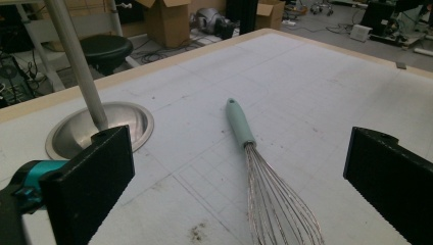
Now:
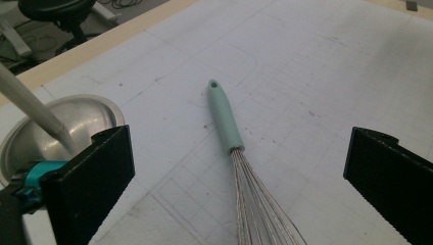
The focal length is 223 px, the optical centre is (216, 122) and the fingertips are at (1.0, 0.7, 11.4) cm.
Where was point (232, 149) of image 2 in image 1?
[246, 144]
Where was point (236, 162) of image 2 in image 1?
[249, 154]
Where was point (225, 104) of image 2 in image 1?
[241, 114]
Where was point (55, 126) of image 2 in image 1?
[101, 116]
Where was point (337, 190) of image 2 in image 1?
[338, 187]
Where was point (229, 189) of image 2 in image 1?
[241, 177]
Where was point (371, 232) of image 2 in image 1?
[371, 221]
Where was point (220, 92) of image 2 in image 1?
[237, 106]
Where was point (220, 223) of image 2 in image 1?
[232, 202]
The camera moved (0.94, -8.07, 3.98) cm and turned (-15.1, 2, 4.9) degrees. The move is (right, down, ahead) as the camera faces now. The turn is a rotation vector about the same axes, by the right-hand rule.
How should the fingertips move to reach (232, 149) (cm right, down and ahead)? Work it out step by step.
Match in image 1: (246, 144)
Lens distortion: small
With the camera's turn undone = (246, 144) rotated by (15.1, -2, -4.9) degrees = (238, 83)
Parallax in y = 83 - 149 = -66 px
Pixels from centre = 83 - 122 = -39 px
Depth = (focal length * move down - pixels from centre * move ahead) / parallax = (223 * (-8.07) - (-39) * 3.98) / (-66) = (-1799.61 - (-155.22)) / (-66) = -1644.39 / (-66) = 24.9 cm
Right of the camera = (x - centre x) * depth / focal length = (232 - 216) * 24.9 / 223 = 1.8 cm
Down from the camera = (y - centre y) * depth / focal length = (149 - 122) * 24.9 / 223 = 3.0 cm
From the fingertips = (right, down, depth) - fingertips = (1.8, 3.0, 24.9) - (1.0, 0.7, 11.4) = (0.8, 2.3, 13.5) cm
Would closing now pinch that exact spot? no
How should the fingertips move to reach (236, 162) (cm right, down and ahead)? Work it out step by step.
Match in image 1: (249, 154)
Lens distortion: small
With the camera's turn undone = (249, 154) rotated by (15.1, -2, -4.9) degrees = (241, 92)
Parallax in y = 92 - 162 = -70 px
Pixels from centre = 92 - 122 = -30 px
Depth = (focal length * move down - pixels from centre * move ahead) / parallax = (223 * (-8.07) - (-30) * 3.98) / (-70) = (-1799.61 - (-119.4)) / (-70) = -1680.21 / (-70) = 24.0 cm
Right of the camera = (x - centre x) * depth / focal length = (236 - 216) * 24.0 / 223 = 2.2 cm
Down from the camera = (y - centre y) * depth / focal length = (162 - 122) * 24.0 / 223 = 4.3 cm
From the fingertips = (right, down, depth) - fingertips = (2.2, 4.3, 24.0) - (1.0, 0.7, 11.4) = (1.2, 3.6, 12.6) cm
Would closing now pinch that exact spot? no
